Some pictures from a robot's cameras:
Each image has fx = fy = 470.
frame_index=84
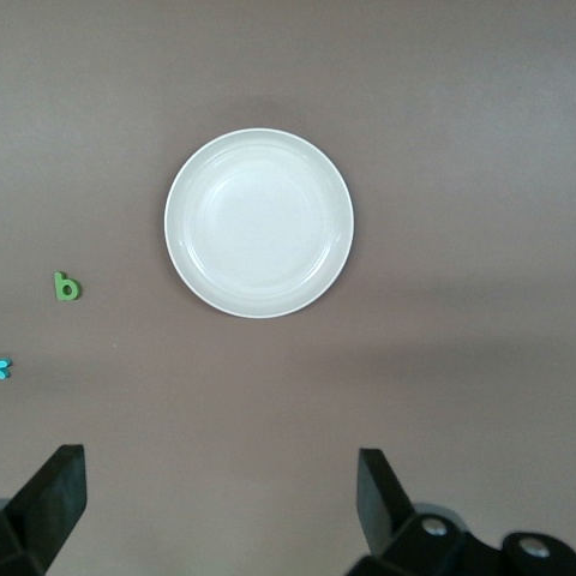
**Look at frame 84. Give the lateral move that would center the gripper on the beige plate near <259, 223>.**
right by 1.8cm

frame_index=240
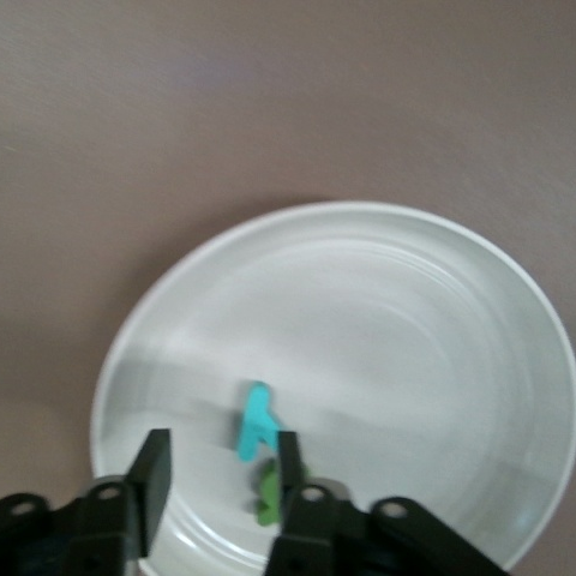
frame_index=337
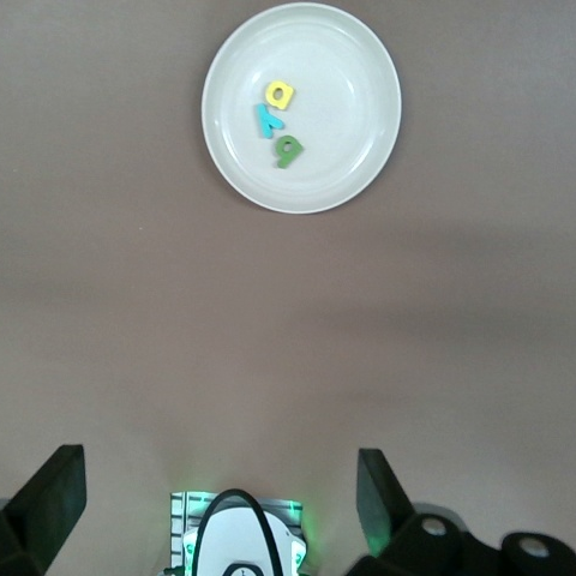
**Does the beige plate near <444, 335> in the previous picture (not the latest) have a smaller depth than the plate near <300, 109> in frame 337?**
yes

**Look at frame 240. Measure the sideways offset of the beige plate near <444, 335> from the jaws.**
right by 9.1cm

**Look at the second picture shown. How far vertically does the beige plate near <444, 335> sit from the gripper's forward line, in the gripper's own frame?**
up by 3.6cm

